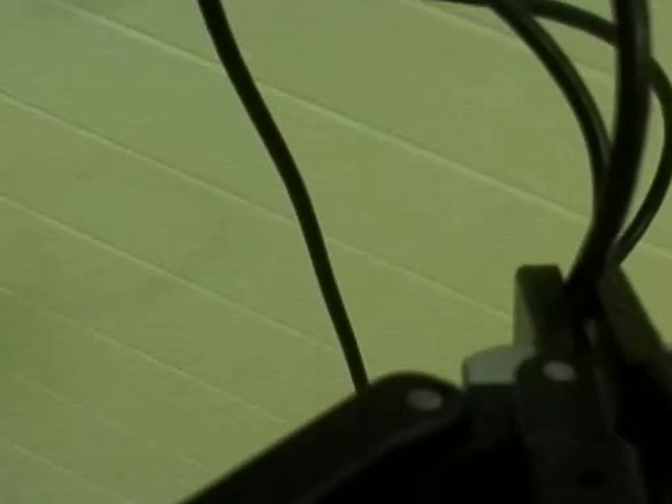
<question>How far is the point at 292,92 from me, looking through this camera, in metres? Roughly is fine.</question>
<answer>0.57 metres</answer>
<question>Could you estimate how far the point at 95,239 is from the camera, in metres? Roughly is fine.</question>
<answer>0.69 metres</answer>
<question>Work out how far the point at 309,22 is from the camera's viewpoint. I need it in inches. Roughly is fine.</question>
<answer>21 inches</answer>
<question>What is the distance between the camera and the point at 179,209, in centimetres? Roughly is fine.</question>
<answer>64 centimetres</answer>
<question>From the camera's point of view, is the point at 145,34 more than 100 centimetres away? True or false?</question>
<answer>false</answer>
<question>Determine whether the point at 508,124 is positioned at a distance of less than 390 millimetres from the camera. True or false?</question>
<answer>false</answer>
